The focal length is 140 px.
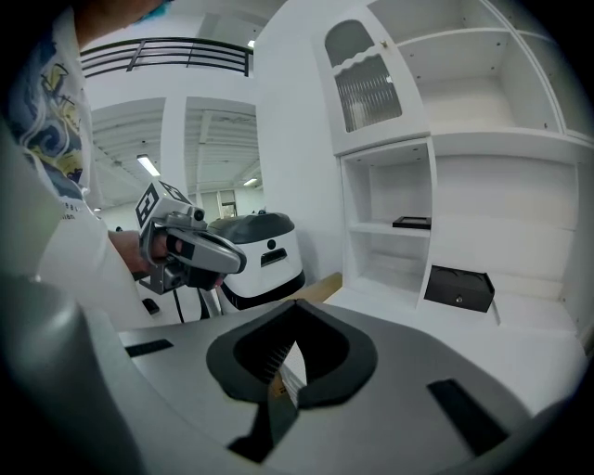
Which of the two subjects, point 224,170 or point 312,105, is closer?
point 312,105

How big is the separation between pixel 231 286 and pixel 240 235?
0.911ft

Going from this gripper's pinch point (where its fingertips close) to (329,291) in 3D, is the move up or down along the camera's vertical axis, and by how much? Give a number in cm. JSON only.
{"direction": "down", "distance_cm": 22.7}

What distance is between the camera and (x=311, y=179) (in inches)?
35.74

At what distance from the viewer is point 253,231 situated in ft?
2.25

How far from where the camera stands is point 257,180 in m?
3.93

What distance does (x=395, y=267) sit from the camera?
573 mm

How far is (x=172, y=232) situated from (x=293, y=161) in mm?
1042

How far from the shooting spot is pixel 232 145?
8.565 feet

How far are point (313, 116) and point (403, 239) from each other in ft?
2.95

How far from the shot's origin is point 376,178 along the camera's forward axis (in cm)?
55.4

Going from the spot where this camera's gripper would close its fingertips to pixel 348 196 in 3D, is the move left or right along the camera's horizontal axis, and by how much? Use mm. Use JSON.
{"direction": "right", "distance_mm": 181}

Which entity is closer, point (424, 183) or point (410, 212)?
point (424, 183)

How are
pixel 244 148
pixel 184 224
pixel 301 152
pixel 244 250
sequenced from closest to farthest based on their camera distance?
pixel 184 224, pixel 244 250, pixel 301 152, pixel 244 148

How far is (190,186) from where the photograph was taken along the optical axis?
12.653ft

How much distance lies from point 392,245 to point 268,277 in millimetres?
636

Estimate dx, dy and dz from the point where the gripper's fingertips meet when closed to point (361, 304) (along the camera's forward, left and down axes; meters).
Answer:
(0.318, -0.224, 0.184)

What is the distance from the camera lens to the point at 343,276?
1.750 feet

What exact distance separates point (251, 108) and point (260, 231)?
5.746ft

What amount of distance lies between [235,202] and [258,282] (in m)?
4.21

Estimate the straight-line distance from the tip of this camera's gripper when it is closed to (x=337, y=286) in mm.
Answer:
661

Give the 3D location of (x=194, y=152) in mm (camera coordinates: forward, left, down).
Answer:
(2391, 2250, -1801)

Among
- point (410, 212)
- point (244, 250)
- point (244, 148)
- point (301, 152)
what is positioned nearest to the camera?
point (410, 212)

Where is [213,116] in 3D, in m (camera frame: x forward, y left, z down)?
(1.499, 1.222, -1.735)

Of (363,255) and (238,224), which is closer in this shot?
(363,255)

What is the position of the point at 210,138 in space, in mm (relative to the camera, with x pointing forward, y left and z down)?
(2094, 1655, -1828)

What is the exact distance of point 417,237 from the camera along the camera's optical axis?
0.48m
